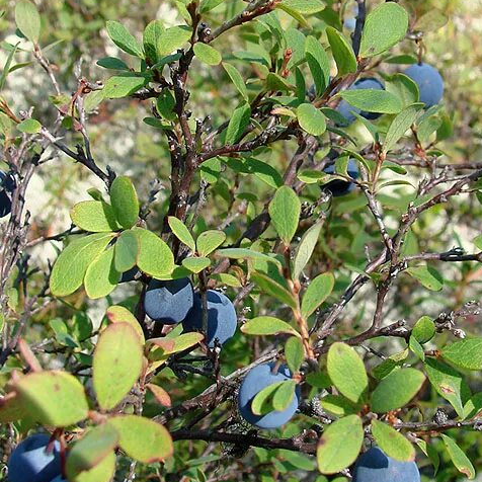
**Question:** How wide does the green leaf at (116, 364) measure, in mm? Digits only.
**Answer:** 6

